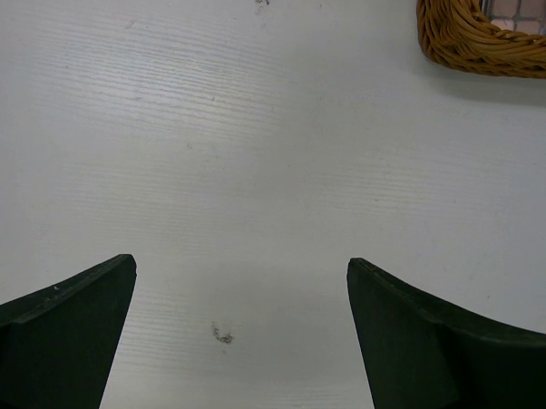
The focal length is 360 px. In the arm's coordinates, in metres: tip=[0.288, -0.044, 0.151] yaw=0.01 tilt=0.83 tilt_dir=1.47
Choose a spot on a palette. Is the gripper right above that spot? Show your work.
Palette: pixel (522, 15)
Where the gripper would land: (225, 235)
Error right in the image: about 0.219 m
Error up in the image: about 0.165 m
Image right, in the arm's axes = (cos(yaw), sin(yaw)) = (cos(0.01), sin(0.01)) = (1.000, 0.010)
Image up, in the arm's axes = (-sin(yaw), cos(yaw)) = (-0.010, 1.000)
Move = error right * image right + error up * image up = 0.219 * (1.000, 0.010) + 0.165 * (-0.010, 1.000) = (0.217, 0.167) m
Target = tip + move = (0.288, -0.044) + (0.217, 0.167) = (0.505, 0.123) m
Distance to move = sqrt(0.217^2 + 0.167^2) = 0.274 m
Lined up (within 0.02 m)? 0.274 >= 0.02, so no
